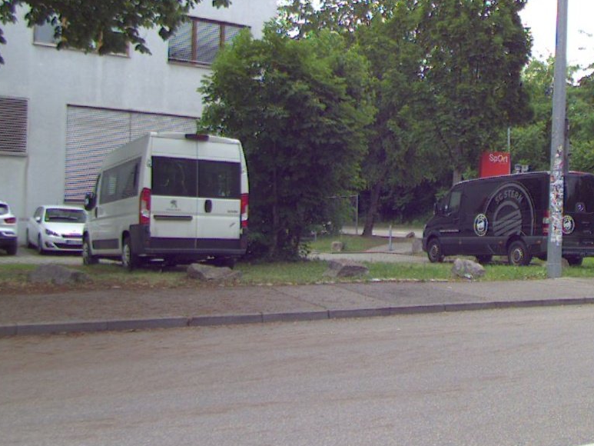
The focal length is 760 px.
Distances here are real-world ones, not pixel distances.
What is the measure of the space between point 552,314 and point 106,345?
6.16 m

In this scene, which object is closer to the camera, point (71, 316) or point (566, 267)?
point (71, 316)

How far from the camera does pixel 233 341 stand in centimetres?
835

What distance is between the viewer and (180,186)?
543 inches

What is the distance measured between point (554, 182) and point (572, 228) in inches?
86.0

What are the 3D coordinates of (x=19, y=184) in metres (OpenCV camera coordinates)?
(-9.65, -1.30, 27.85)

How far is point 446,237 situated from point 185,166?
957 cm

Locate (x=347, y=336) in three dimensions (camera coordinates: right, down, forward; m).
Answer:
(0.60, 1.26, 8.72)

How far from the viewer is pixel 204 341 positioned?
8.42 metres

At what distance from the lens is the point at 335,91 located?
55.0ft

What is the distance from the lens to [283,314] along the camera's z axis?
10376 millimetres

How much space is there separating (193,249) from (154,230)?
2.70 ft

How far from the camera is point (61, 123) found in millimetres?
28398

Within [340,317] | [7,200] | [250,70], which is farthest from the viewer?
[7,200]

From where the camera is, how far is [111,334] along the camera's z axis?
28.7ft

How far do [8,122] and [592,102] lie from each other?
40.5m

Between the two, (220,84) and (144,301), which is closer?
(144,301)

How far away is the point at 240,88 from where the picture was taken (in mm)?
16965

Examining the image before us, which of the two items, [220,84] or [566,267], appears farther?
[220,84]

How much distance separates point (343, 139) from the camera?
54.3 ft

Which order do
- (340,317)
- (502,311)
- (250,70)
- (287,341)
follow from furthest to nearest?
(250,70) > (502,311) > (340,317) > (287,341)

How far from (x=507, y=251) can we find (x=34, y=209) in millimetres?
17528

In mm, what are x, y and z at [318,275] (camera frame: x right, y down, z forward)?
(416, 905, 13490)
